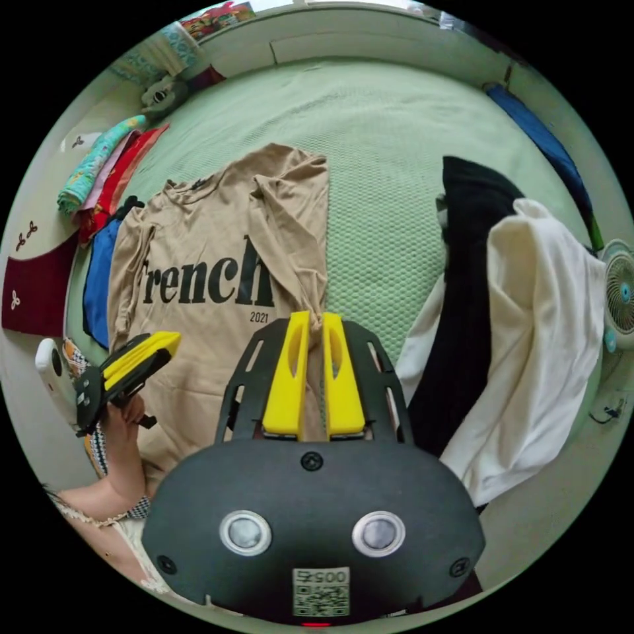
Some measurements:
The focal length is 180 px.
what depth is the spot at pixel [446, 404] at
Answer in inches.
4.0 inches

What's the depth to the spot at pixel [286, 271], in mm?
201 millimeters

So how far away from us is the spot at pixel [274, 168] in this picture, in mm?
216 millimeters

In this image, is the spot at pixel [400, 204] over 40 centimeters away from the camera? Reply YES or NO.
NO

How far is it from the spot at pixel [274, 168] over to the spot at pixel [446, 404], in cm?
34.4 centimeters

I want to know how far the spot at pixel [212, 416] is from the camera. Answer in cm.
21.3 centimeters

